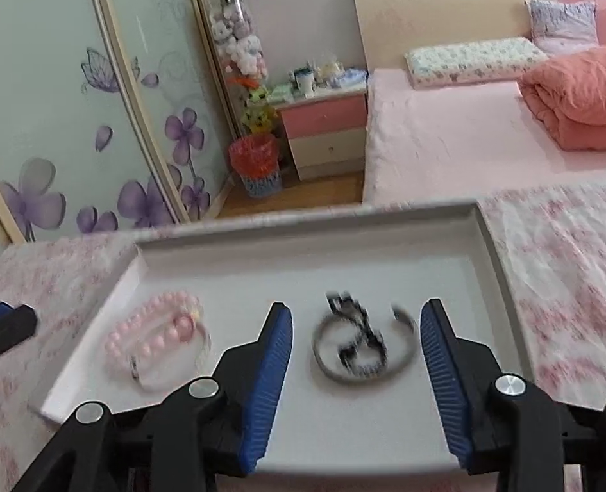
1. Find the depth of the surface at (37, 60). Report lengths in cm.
98.8 cm.
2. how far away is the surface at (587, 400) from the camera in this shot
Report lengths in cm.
16.5 cm.
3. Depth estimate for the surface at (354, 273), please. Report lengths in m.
0.309 m.
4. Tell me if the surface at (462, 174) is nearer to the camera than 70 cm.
Nope.
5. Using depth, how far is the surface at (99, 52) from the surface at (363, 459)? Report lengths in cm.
162.7 cm.
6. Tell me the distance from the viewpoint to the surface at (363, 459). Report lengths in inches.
7.4 in.
